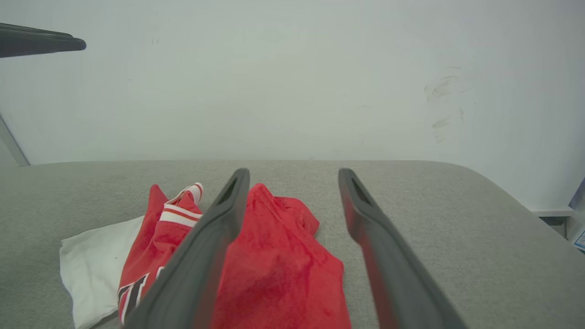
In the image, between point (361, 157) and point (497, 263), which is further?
point (361, 157)

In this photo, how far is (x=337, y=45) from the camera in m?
0.539

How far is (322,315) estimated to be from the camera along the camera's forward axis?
173mm

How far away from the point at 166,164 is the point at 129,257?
308 millimetres

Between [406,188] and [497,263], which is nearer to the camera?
[497,263]

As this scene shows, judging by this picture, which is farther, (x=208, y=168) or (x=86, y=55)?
(x=86, y=55)

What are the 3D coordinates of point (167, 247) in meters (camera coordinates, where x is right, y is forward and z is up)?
(-0.105, 0.187, -0.073)

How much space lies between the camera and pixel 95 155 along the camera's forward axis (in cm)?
73.8

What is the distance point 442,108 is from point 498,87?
0.144 meters

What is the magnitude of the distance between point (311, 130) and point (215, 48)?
12.93 inches

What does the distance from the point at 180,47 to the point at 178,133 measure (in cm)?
24.2

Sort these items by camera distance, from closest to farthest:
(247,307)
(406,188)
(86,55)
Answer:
(247,307) → (406,188) → (86,55)

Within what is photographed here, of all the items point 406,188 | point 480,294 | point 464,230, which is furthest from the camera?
point 406,188

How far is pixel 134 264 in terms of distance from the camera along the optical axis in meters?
0.191

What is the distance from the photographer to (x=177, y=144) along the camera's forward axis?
691 mm

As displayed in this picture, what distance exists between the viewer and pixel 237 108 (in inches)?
24.66

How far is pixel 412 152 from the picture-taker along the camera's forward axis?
0.645 m

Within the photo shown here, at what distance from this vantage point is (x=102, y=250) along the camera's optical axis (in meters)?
0.253

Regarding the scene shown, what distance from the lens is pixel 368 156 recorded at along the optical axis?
2.167 ft

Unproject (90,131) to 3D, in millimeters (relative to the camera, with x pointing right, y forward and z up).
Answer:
(-651, 698, 100)

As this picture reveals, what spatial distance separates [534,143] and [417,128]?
352 millimetres

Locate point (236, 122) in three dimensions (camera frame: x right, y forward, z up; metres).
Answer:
(-0.160, 0.646, 0.115)

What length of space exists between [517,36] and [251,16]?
63.6 cm
